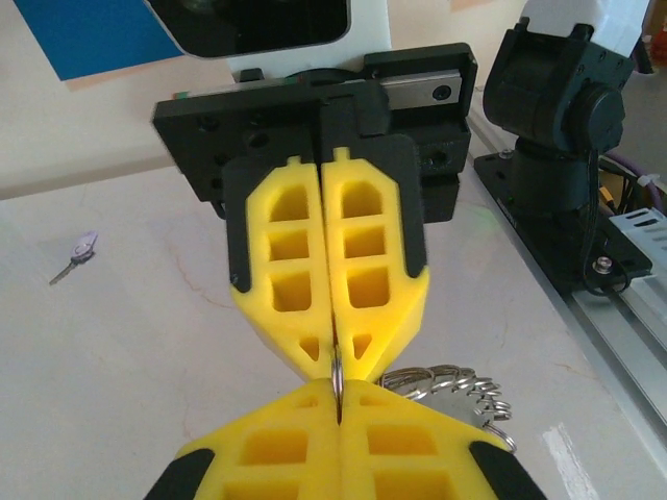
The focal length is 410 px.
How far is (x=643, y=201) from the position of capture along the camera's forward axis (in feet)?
1.194

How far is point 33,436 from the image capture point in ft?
0.939

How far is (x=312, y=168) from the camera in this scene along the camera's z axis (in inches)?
4.54

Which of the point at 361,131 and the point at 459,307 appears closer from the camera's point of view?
the point at 361,131

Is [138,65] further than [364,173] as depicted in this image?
Yes

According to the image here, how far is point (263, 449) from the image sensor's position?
71 millimetres

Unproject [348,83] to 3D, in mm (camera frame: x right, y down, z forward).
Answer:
(4, -50, 123)

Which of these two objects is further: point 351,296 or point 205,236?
point 205,236

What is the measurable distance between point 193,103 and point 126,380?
0.863 feet

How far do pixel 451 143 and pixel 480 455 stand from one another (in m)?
0.107

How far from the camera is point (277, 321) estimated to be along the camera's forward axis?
0.105 metres

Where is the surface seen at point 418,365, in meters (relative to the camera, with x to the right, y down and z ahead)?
(0.057, 0.079, 0.278)

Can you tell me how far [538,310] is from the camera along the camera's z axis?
29.4cm

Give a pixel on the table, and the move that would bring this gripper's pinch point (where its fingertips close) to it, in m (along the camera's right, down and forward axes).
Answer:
(157, 345), offset (-0.145, 0.043, 0.238)

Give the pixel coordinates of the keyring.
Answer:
(450, 389)

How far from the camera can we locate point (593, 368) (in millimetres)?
254

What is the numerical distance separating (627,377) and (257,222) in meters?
0.255

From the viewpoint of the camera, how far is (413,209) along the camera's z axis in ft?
0.359
